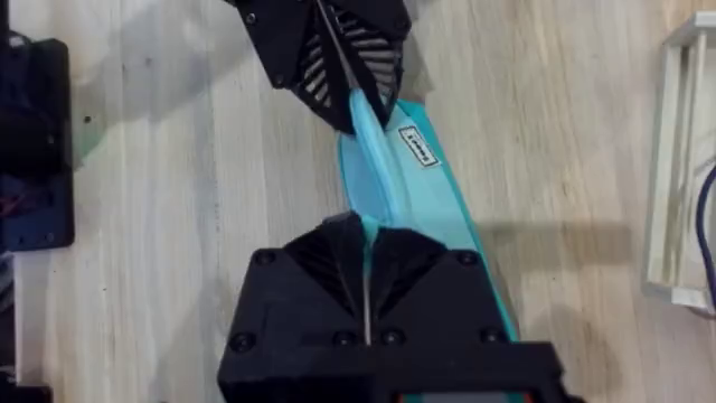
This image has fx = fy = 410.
is pixel column 644, row 292 closer than 140 millimeters to the camera
Return a boolean.
False
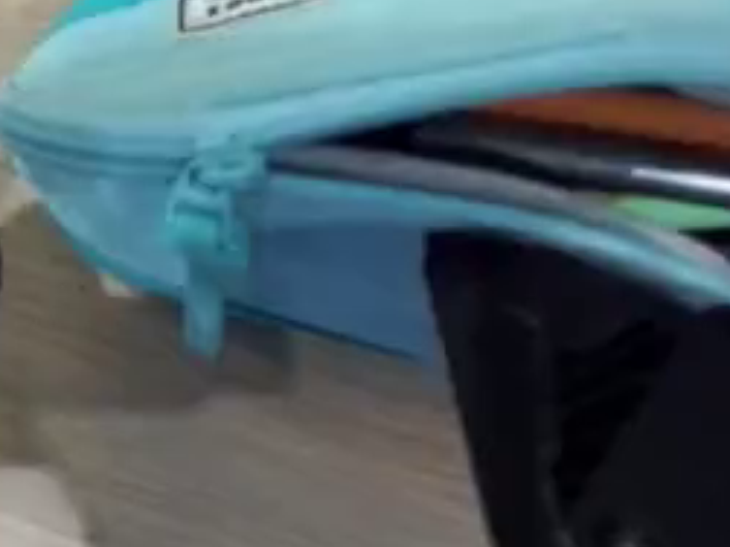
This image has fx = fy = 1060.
is pixel column 722, row 114 closer than 330 millimeters to the camera
Return a boolean.
True
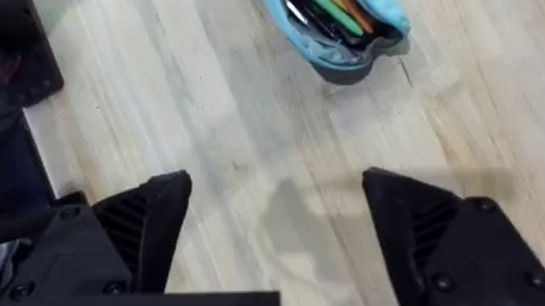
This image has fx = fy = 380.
is pixel column 511, row 73 closer than 840 millimeters to the camera
Return a boolean.
True
